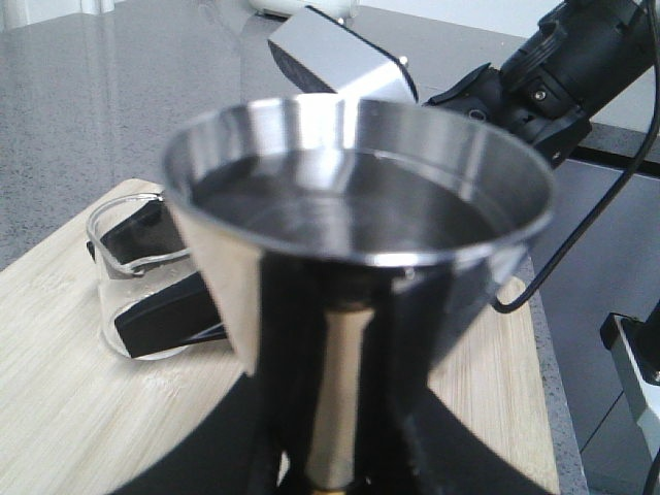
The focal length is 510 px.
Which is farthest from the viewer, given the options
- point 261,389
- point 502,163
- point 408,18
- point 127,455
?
point 408,18

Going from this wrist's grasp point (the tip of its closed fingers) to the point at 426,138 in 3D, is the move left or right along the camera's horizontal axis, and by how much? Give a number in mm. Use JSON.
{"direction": "right", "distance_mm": 20}

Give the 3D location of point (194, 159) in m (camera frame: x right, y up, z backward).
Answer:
(-0.023, 0.011, -0.087)

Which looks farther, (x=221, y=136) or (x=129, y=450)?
(x=129, y=450)

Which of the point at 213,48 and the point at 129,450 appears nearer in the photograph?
the point at 129,450

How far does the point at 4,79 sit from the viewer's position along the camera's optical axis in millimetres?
516

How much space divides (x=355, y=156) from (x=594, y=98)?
0.715ft

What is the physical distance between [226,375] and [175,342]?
0.099 feet

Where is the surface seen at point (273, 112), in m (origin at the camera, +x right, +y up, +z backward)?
(-0.011, 0.022, -0.099)

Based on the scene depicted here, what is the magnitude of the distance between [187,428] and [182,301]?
51 millimetres

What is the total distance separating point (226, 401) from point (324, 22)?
6.30 inches

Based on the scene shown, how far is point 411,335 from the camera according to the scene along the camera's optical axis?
0.06 meters

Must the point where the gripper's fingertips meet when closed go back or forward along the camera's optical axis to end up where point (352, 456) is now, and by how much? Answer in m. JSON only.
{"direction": "back", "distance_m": 0.044}

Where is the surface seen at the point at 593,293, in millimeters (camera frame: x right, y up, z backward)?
(410, -104, -801)

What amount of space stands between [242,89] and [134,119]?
16.0 centimetres

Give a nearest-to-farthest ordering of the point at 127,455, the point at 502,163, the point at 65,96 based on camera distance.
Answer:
the point at 502,163 < the point at 127,455 < the point at 65,96

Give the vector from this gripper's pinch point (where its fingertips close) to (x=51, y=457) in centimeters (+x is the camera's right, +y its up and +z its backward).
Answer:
(-10.2, -5.2, -7.2)

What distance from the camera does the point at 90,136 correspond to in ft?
1.46

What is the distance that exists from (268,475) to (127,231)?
188 millimetres

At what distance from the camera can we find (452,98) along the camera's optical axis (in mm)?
289

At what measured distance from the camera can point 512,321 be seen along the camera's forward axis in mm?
298

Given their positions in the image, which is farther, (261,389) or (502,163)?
(502,163)

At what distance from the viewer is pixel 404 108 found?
0.10 metres

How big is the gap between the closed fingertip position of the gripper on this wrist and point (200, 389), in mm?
127

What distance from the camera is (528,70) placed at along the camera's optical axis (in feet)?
0.89

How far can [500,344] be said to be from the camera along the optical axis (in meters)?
0.28

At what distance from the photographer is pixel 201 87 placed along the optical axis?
0.60m
